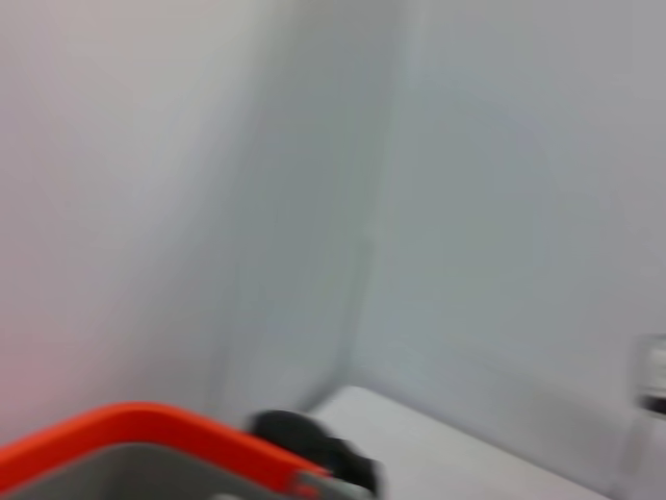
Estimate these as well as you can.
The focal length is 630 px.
**Would you say pixel [70, 206] or pixel [227, 342] is farther from the camera?**
Pixel [227, 342], by depth.

**How far into the scene is pixel [496, 350], counting from the camera? Round it.**
81 centimetres or so.

**Do you think pixel [321, 296] or pixel [251, 478] is closer to the camera?**
pixel [251, 478]

**How far away does pixel [581, 60] sit from the point where this was shot? Round it.**
Pixel [581, 60] sits about 72 centimetres away.

**Is the separation between pixel [249, 132] and the camera under 20 centimetres? Reply YES or NO.**
NO

